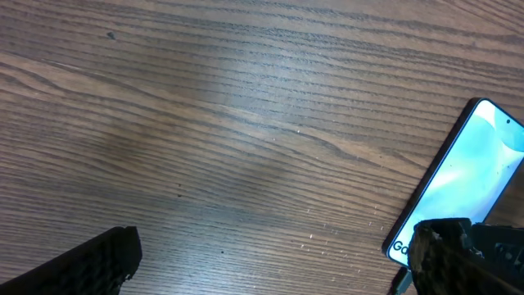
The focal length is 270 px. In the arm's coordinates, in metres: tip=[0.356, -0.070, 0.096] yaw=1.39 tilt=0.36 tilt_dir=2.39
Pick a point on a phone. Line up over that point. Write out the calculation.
Phone: at (477, 161)
Where the gripper would land: (232, 172)
Error right in the image ~ 0.209 m
Error up in the image ~ 0.005 m
Image right, in the arm's axes = (cos(yaw), sin(yaw)) = (cos(1.39), sin(1.39)) = (0.180, 0.984)
Image up, in the arm's axes = (-sin(yaw), cos(yaw)) = (-0.984, 0.180)
Move = error right * image right + error up * image up = 0.209 * (0.180, 0.984) + 0.005 * (-0.984, 0.180) = (0.033, 0.207) m
Target = tip + move = (0.356, -0.070) + (0.033, 0.207) = (0.389, 0.137) m
Length of the move = sqrt(0.033**2 + 0.207**2) = 0.210 m
Lined up before moving (within 0.02 m)? 0.210 >= 0.02, so no
